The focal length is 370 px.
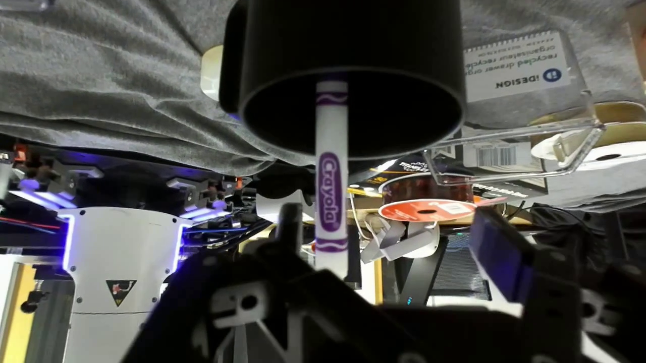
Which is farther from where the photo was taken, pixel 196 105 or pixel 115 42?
pixel 196 105

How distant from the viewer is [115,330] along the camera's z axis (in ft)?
1.604

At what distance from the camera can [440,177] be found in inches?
13.48

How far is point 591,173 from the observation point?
562 mm

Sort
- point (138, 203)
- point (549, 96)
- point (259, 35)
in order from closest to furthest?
point (259, 35)
point (549, 96)
point (138, 203)

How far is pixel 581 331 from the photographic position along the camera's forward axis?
0.262 feet

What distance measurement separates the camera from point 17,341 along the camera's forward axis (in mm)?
2652

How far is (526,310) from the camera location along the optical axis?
0.283ft

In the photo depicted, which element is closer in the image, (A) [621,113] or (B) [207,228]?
(A) [621,113]

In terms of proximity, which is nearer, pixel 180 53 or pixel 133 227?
pixel 180 53

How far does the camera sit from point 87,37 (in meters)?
0.244

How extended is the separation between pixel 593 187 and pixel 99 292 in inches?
30.90

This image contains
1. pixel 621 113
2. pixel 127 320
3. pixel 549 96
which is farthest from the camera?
pixel 127 320

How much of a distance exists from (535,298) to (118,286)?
53.6 cm

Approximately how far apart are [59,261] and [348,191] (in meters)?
0.781

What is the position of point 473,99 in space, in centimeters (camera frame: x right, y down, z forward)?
(9.7, -5.5, 24.0)

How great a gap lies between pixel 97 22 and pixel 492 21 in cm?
25.4

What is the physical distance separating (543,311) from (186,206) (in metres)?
0.527

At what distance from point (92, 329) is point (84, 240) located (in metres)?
0.118

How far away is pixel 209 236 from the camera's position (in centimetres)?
82.8

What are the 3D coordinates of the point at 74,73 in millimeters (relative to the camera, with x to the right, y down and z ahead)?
(-197, -87, 293)

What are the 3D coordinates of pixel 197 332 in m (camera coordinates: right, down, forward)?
(-0.028, 0.034, 0.083)

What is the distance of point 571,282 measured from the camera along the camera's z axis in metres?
0.098
